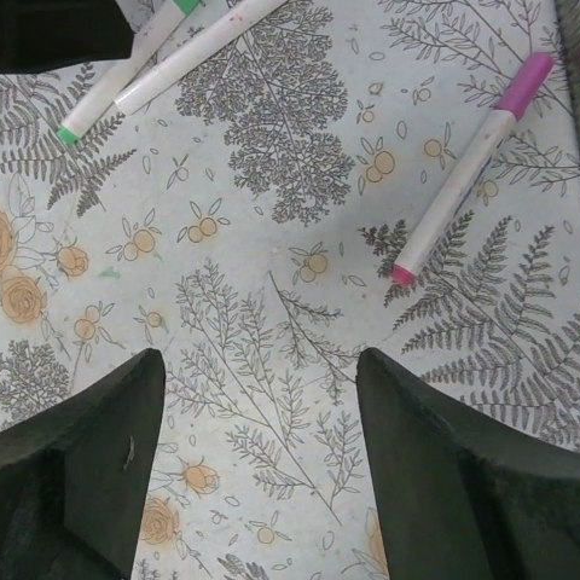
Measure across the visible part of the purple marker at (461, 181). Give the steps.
Actual size ≈ 12.4 cm
Opposite edges: (396, 281), (546, 53)
Size in pixels = √((546 - 396)² + (281 - 53)²) = 273 px
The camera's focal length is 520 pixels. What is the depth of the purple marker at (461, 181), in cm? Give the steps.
Distance = focal length · actual size / size in pixels = 520 · 12.4 / 273 = 23.6 cm
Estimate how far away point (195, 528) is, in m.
0.29
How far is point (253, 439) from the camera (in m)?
0.28
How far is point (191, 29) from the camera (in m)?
0.27
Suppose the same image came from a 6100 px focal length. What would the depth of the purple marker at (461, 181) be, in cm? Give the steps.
Distance = focal length · actual size / size in pixels = 6100 · 12.4 / 273 = 277.1 cm
